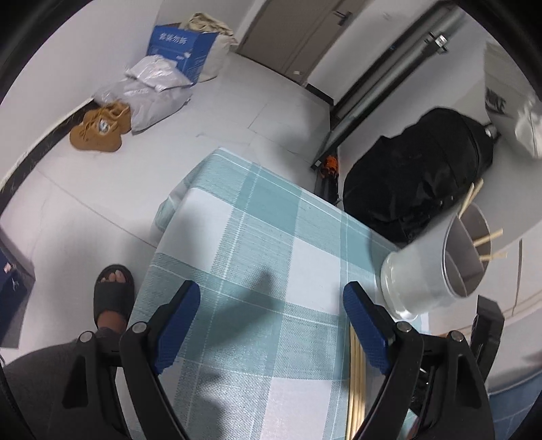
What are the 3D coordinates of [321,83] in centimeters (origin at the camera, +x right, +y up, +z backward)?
(53.4, 156.7, -175.2)

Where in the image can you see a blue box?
(176,51)

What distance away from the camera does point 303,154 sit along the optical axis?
108.9 centimetres

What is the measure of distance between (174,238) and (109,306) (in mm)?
377

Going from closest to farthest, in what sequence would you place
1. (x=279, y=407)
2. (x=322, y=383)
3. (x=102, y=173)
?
(x=279, y=407) < (x=322, y=383) < (x=102, y=173)

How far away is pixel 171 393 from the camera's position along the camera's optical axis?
101 millimetres

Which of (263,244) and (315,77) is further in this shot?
(315,77)

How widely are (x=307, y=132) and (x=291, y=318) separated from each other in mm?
1324

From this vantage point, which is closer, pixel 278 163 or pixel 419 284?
pixel 419 284

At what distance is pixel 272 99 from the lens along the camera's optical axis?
4.262ft

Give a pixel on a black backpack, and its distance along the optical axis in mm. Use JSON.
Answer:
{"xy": [417, 176], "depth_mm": 358}

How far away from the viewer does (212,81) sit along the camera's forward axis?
3.516ft

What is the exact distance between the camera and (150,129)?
2.232ft

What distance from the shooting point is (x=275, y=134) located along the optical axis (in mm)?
1069

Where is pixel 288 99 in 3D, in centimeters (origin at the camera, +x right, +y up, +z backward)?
(14.2, 105.9, -143.0)

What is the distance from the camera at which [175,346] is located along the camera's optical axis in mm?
73

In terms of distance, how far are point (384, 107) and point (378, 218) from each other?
79.8cm

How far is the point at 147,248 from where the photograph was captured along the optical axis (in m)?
0.514

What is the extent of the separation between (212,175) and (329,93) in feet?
7.435
